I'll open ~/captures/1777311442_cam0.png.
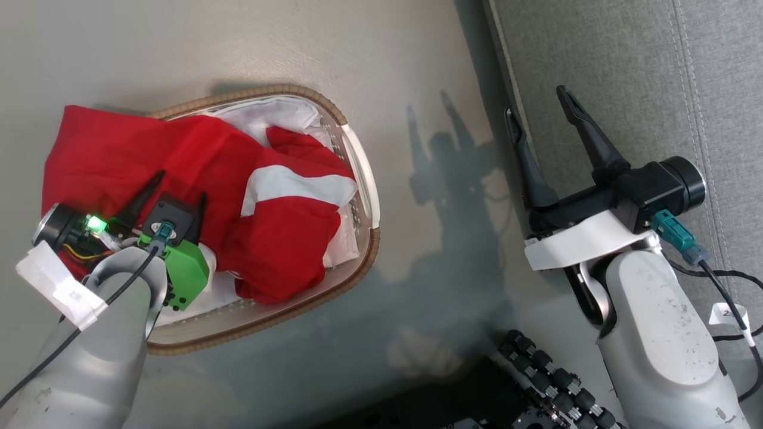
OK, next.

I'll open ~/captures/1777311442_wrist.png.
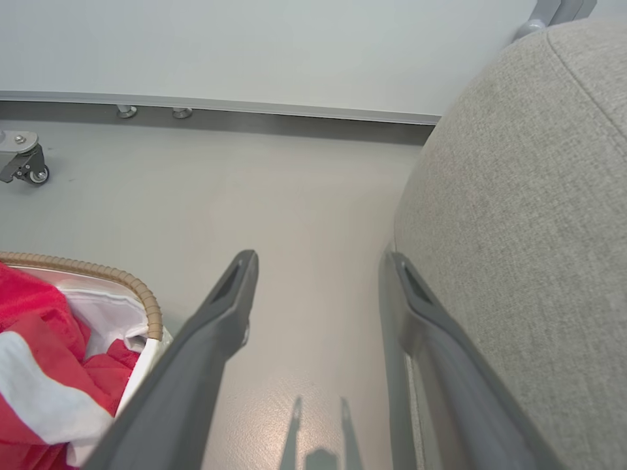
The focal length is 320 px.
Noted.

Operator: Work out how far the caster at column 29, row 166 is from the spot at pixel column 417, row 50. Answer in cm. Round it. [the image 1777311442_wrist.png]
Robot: It comes to 62 centimeters.
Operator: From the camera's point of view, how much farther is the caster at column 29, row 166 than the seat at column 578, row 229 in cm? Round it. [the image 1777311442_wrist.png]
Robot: Around 35 centimeters, I think.
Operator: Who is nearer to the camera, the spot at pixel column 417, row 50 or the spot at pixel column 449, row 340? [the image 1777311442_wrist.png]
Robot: the spot at pixel column 449, row 340
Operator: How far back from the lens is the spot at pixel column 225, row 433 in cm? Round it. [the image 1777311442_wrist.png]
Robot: It's roughly 34 centimeters from the lens.
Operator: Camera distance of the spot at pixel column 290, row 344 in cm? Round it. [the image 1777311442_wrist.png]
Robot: It's 39 centimeters away.
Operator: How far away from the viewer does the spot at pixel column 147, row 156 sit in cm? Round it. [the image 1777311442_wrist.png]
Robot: Roughly 57 centimeters.
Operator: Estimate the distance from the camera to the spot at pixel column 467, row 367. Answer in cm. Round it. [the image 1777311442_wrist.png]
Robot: I'd estimate 7 centimeters.
